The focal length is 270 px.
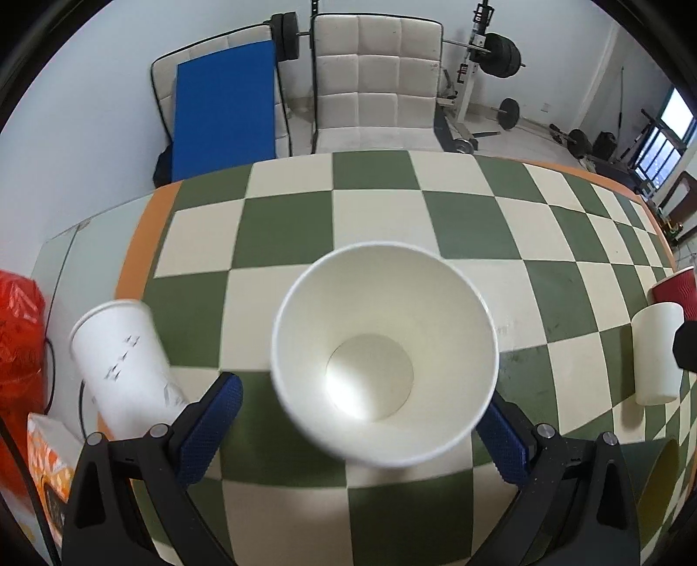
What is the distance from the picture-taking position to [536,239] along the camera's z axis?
0.684ft

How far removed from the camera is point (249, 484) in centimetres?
12.8

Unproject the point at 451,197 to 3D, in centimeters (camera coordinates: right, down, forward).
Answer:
(9.4, -9.2, 22.4)

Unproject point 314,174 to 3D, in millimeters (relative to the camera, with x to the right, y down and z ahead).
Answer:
(-34, -115, 233)

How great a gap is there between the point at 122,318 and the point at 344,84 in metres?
0.856

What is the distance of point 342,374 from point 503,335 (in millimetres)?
118

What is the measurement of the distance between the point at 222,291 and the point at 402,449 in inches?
6.43

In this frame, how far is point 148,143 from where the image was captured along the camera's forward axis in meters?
0.534

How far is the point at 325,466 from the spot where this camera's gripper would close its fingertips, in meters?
0.069

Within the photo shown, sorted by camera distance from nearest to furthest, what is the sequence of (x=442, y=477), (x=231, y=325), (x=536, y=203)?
(x=442, y=477), (x=231, y=325), (x=536, y=203)

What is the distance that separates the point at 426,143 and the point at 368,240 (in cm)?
74.9

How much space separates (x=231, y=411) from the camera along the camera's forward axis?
0.323 feet

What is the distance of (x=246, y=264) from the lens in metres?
0.191

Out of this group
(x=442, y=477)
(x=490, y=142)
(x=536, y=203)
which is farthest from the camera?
(x=490, y=142)

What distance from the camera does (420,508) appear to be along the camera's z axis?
12.3 cm

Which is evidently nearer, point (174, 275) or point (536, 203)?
point (174, 275)

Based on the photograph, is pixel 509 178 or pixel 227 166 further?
pixel 227 166

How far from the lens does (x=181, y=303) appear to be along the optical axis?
178 millimetres

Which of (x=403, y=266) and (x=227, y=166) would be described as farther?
(x=227, y=166)

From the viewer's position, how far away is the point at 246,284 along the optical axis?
185 mm

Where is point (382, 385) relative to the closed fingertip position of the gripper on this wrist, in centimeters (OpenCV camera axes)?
(2.0, 2.0, 2.5)

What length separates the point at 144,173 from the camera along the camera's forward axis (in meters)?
0.547

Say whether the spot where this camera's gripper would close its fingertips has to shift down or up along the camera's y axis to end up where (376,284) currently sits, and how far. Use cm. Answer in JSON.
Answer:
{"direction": "up", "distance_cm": 4.0}

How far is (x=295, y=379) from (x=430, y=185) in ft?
0.708

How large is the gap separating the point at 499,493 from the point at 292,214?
0.873 ft

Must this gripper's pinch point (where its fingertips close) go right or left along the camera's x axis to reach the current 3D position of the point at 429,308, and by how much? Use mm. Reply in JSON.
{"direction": "right", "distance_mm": 34}

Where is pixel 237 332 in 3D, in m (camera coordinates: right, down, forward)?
(-0.077, 0.025, 0.170)
